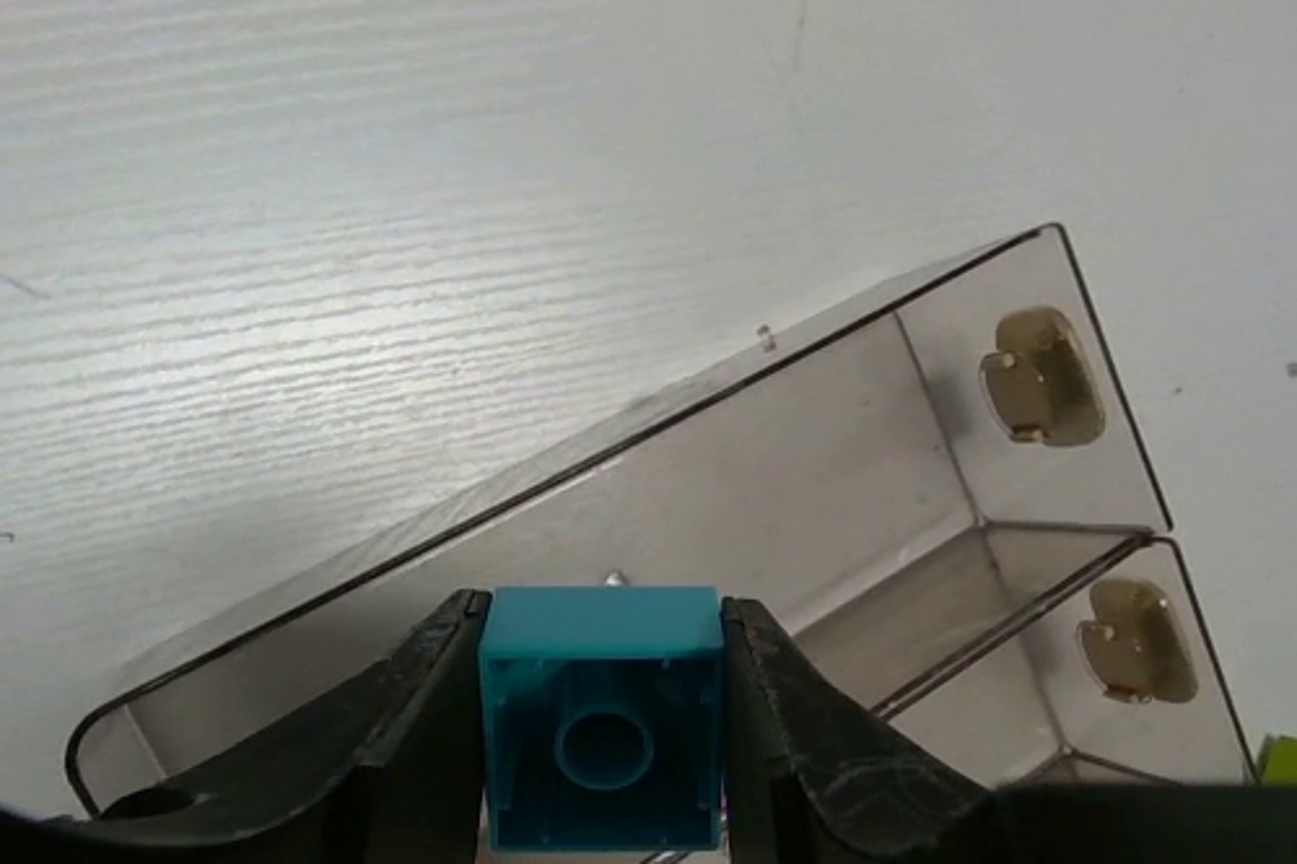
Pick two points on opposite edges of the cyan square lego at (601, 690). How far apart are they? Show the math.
Actual size ≈ 3.6 cm
Endpoints: (601, 587), (601, 849)
Size in pixels = 849 − 587 = 262 px
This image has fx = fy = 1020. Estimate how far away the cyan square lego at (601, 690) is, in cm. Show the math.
Depth = focal length × actual size / size in pixels = 1020 × 3.6 / 262 = 14.0 cm
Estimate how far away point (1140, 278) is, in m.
0.325
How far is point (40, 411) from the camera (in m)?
0.214
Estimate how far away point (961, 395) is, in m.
0.283
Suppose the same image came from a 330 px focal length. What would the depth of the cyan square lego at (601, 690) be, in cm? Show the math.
Depth = focal length × actual size / size in pixels = 330 × 3.6 / 262 = 4.5 cm
